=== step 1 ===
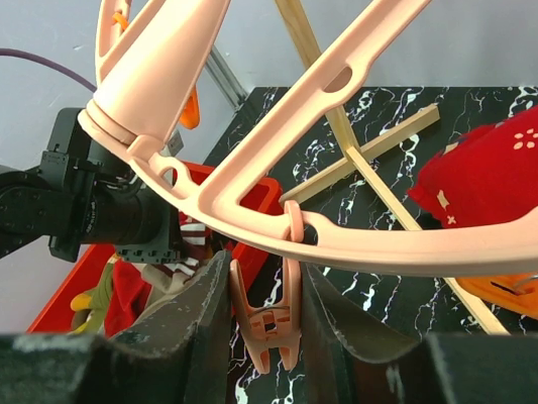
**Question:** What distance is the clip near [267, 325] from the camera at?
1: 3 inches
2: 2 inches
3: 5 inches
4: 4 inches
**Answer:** 3

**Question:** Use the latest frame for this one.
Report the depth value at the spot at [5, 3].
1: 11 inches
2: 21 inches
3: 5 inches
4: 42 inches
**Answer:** 2

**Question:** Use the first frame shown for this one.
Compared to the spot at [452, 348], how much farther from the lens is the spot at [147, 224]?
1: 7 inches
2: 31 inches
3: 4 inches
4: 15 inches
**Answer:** 4

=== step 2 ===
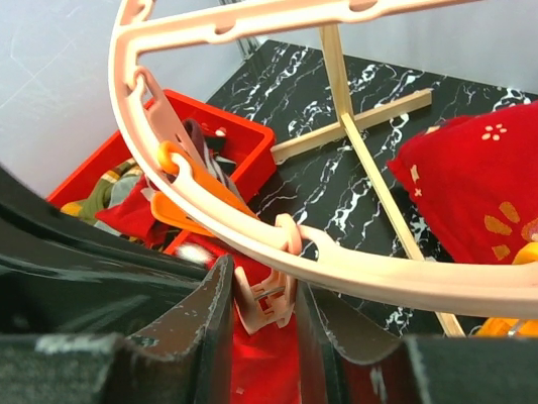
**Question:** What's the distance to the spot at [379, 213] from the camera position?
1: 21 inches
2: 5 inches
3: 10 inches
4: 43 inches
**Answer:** 1

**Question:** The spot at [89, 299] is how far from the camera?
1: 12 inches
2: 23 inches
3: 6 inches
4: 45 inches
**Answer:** 3

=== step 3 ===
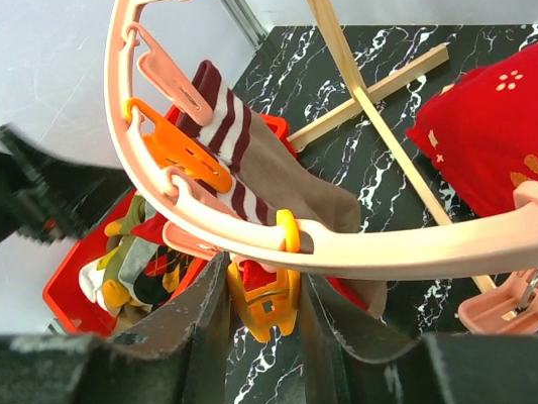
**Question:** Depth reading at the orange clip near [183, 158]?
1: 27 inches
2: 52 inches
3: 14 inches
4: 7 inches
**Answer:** 4

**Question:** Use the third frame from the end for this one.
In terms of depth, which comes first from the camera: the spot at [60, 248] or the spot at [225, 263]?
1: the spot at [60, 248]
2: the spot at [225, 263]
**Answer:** 2

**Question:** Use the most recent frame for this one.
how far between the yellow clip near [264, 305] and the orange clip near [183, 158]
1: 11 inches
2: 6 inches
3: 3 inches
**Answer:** 3

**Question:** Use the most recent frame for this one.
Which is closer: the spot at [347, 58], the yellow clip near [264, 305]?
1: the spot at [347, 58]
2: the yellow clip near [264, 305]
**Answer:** 2

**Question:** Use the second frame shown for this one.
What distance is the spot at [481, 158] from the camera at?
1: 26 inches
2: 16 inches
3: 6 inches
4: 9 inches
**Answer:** 2

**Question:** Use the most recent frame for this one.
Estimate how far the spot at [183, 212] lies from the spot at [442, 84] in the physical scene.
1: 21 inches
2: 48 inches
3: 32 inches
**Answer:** 1

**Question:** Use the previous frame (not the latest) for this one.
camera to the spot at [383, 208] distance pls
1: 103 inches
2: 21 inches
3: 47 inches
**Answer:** 2

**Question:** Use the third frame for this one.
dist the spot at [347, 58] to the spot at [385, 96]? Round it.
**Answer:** 4 inches

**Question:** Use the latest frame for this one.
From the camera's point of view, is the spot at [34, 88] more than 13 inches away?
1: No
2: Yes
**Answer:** 2

